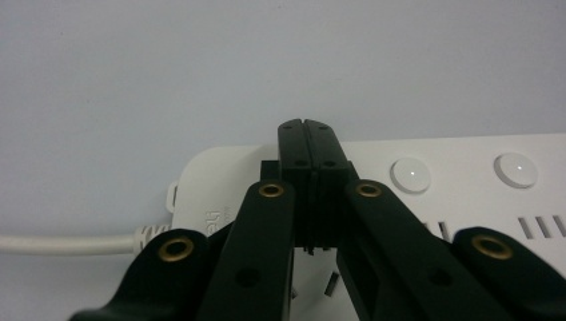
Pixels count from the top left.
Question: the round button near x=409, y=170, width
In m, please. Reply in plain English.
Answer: It measures about 0.014 meters.

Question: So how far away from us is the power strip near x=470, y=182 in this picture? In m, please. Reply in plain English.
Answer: Close to 0.109 meters.

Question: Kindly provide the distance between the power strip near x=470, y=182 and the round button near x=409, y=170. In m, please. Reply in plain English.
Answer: The distance is about 0.023 meters.

